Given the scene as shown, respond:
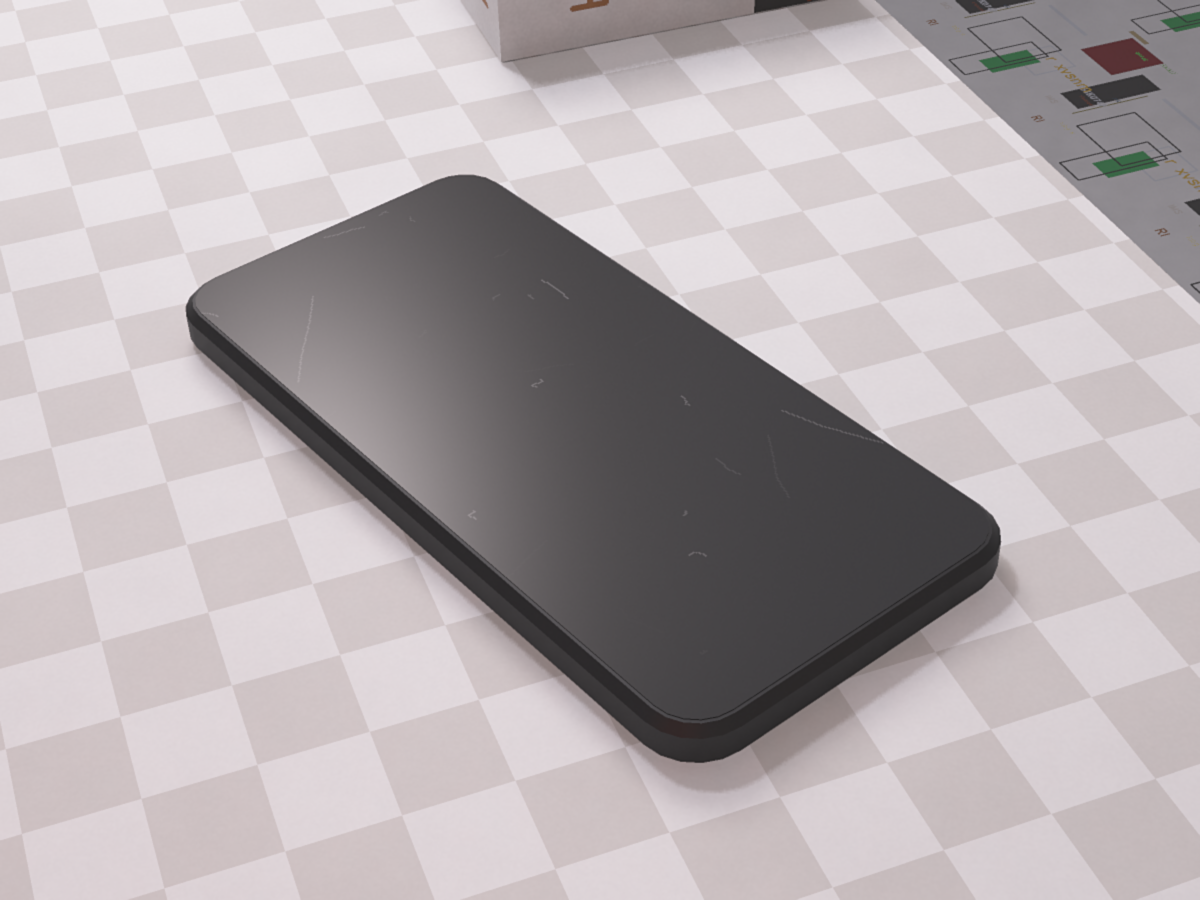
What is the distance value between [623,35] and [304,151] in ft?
0.26

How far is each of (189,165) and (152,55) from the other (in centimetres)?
4.9

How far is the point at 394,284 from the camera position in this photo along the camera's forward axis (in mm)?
348

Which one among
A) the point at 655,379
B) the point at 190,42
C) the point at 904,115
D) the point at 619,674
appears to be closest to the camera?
the point at 619,674

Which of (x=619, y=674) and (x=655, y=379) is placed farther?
(x=655, y=379)

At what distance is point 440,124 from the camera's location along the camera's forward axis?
0.41 meters

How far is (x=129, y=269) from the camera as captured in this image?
36.9 cm

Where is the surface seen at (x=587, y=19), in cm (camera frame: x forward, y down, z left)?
(42.6, -9.4, 0.3)

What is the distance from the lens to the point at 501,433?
1.035ft

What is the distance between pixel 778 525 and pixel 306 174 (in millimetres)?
146

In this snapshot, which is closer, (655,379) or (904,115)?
(655,379)

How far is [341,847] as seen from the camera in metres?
0.26

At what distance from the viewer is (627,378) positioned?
0.33 meters

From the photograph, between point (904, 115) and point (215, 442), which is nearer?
point (215, 442)

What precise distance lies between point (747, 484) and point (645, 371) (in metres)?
0.03

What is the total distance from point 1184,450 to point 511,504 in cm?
11.2

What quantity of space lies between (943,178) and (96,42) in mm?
192

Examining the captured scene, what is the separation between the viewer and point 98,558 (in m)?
0.31

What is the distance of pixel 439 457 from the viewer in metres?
0.31

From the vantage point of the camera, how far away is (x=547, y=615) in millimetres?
284

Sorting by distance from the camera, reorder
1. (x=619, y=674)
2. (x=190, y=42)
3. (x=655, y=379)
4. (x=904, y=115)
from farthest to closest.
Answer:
(x=190, y=42) > (x=904, y=115) > (x=655, y=379) > (x=619, y=674)

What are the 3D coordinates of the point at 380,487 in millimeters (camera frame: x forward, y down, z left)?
(308, 6, 35)

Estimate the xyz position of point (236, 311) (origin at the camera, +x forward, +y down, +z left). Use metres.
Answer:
(0.343, -0.024, 0.064)
